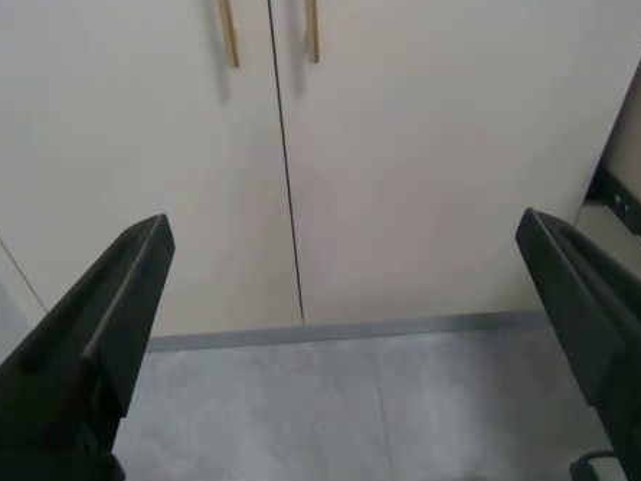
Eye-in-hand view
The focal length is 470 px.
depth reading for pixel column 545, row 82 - 0.540 m
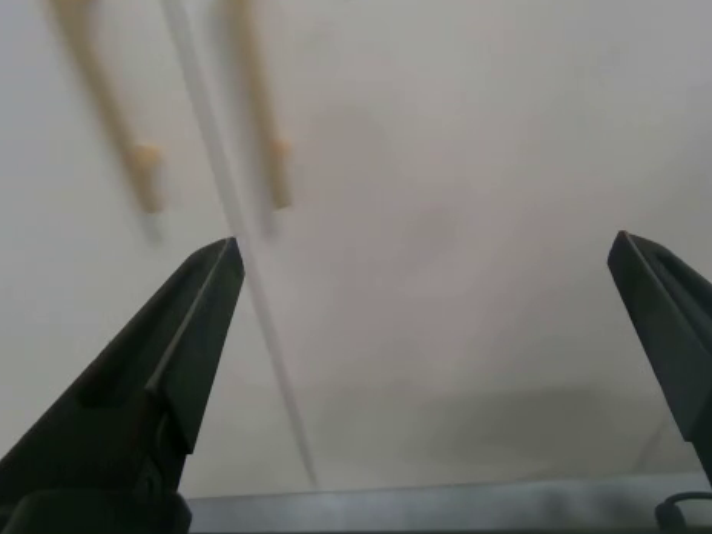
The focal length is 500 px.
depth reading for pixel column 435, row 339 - 0.424 m
